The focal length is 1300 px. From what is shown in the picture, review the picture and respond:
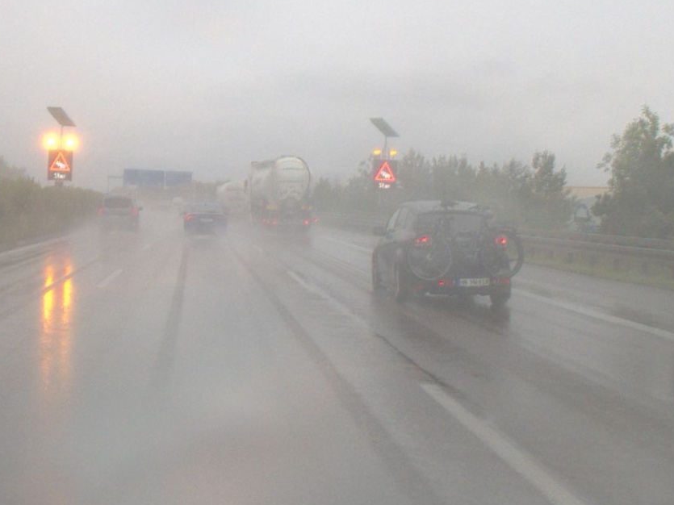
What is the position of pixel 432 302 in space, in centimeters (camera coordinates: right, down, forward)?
(140, 69, 1951)

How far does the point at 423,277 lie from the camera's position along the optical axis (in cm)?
1930

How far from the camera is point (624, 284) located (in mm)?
31099

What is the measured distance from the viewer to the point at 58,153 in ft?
247

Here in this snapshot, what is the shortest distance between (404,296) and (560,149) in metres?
13.0

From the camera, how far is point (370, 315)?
1903 cm

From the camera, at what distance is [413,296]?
19.4 meters

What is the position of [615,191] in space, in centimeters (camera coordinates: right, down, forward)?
(651, -138, 3111)

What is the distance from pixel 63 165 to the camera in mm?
75396

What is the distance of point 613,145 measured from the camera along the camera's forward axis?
31064 millimetres

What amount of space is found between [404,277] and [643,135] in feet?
44.0

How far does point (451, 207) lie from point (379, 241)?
114 cm

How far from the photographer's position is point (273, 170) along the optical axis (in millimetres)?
64033

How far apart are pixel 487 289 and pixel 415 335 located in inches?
48.0

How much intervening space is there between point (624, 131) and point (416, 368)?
14.0 meters

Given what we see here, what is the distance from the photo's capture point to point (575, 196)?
103ft

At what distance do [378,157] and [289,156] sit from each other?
1312 cm

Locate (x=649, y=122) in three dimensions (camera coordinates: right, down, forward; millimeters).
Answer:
(7248, -2910, 30921)
